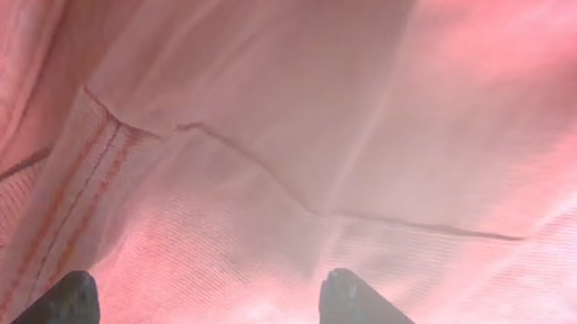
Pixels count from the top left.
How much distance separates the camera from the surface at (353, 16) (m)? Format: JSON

{"answer_m": 0.109}

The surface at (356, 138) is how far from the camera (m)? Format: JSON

{"answer_m": 0.117}

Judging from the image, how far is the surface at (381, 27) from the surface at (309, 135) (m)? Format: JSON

{"answer_m": 0.028}

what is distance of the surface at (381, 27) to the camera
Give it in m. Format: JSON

{"answer_m": 0.110}

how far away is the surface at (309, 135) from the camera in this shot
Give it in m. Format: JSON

{"answer_m": 0.115}

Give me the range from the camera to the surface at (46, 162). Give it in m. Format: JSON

{"answer_m": 0.106}

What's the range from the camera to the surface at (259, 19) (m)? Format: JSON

{"answer_m": 0.107}

